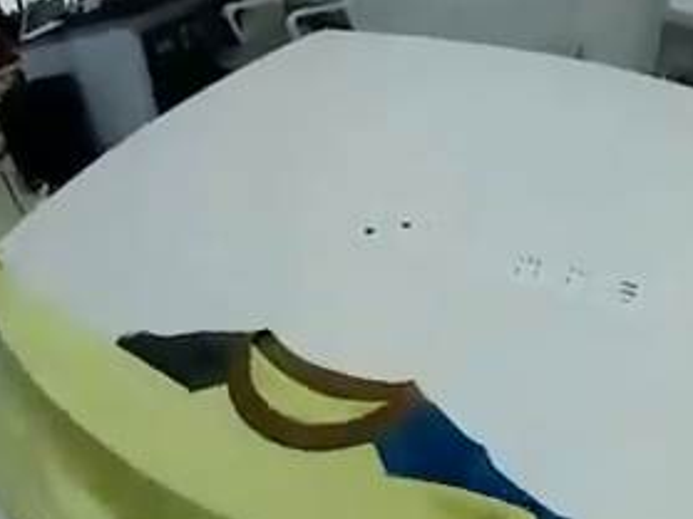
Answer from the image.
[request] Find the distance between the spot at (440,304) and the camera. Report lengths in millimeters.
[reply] 389
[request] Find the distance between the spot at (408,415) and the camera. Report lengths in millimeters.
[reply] 312
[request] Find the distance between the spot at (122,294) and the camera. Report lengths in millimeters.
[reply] 457
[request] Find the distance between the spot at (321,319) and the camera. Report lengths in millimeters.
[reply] 394
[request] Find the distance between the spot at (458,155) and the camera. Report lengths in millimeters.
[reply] 563
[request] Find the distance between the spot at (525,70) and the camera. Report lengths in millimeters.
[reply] 776
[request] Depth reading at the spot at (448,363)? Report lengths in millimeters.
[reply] 344
